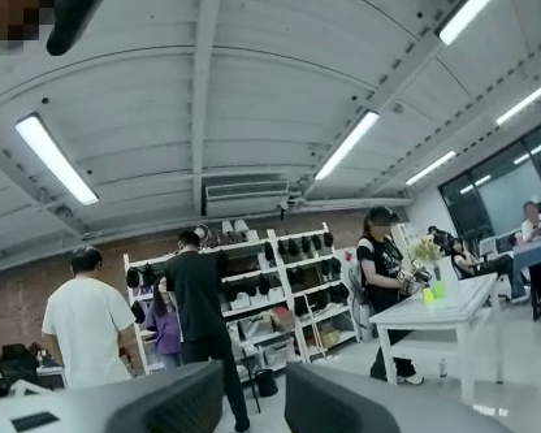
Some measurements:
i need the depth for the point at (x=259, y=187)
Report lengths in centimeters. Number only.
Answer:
312
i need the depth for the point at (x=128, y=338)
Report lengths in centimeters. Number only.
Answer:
205
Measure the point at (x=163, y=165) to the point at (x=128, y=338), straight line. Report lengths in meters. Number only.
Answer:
2.51
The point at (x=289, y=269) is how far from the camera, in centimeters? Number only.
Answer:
275
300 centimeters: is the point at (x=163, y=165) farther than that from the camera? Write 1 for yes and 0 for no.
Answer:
0
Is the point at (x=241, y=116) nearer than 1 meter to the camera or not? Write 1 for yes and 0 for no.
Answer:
0
